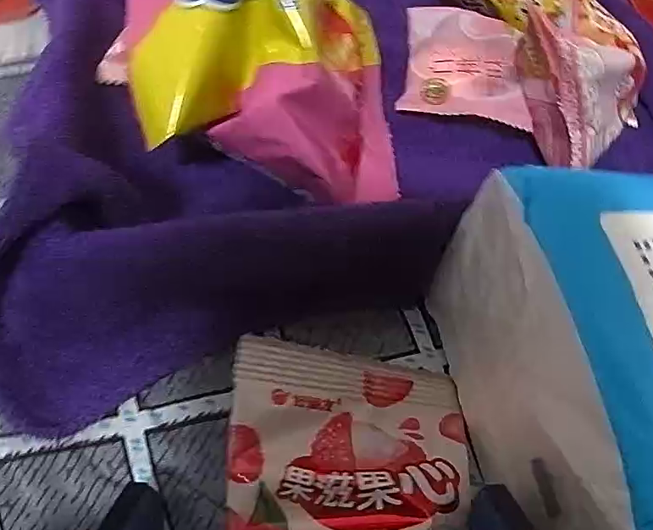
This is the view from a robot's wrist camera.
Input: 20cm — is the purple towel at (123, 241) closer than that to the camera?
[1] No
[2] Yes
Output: 2
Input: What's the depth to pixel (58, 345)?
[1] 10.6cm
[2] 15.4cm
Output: 1
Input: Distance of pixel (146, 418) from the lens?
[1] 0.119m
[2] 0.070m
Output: 1
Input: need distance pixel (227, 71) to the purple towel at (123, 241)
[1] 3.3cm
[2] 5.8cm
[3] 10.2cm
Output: 2
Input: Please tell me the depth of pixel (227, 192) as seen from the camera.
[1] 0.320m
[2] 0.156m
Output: 2
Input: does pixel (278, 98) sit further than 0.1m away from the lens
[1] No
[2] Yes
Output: 2
